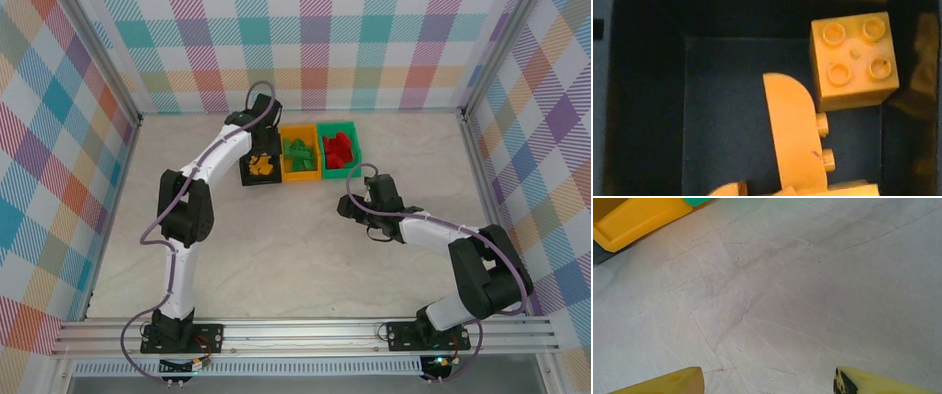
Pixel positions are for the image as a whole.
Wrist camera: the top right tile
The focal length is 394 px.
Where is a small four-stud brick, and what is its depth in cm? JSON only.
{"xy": [853, 60], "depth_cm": 15.8}
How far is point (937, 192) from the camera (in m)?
0.123
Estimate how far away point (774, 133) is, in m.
0.164
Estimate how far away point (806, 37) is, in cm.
19.4
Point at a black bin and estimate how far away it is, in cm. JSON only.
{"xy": [637, 160], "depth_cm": 14.2}
